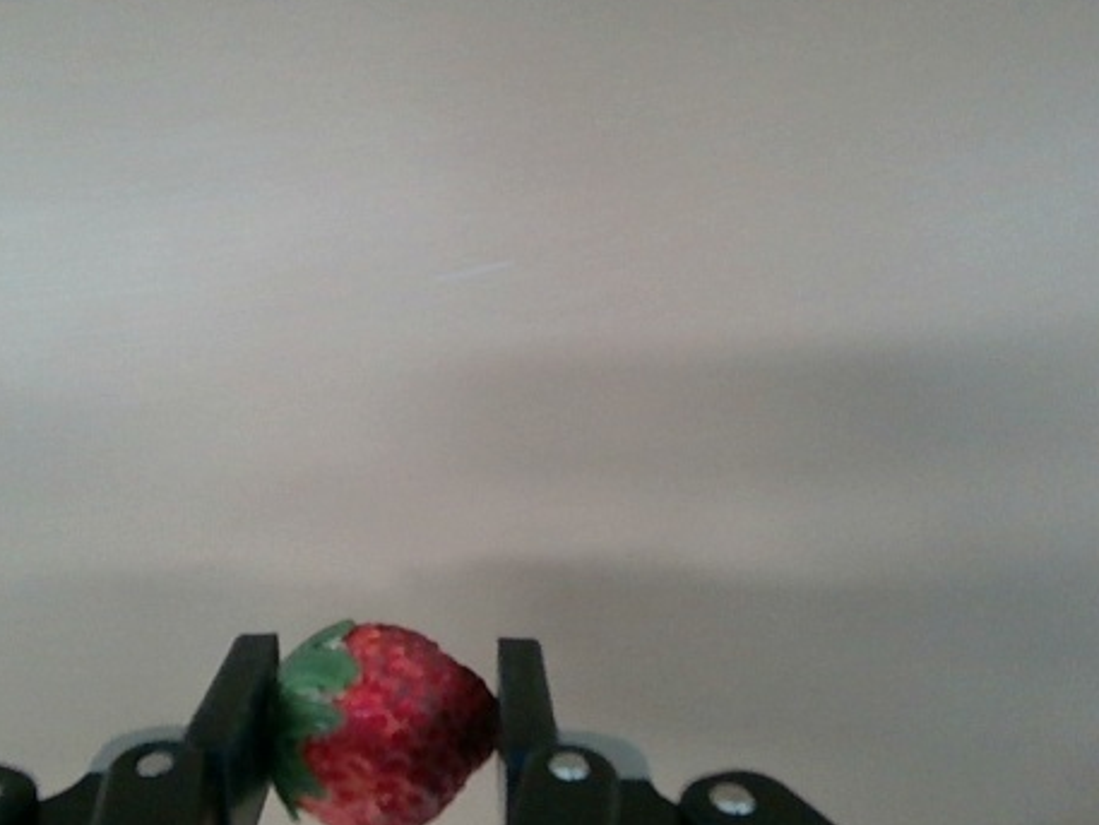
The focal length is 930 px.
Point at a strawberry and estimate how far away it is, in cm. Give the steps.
Pixel: (385, 722)
Edge pixels: (297, 816), (437, 647)
Span in the image = sqrt((437 - 297)^2 + (816 - 647)^2) = 219 px
Physical span ≈ 3.2 cm
Distance = focal length * physical span / span in the image = 930 * 3.2 / 219 = 13.6 cm
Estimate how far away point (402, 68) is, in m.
0.225
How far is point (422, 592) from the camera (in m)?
0.232
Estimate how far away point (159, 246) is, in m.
0.232
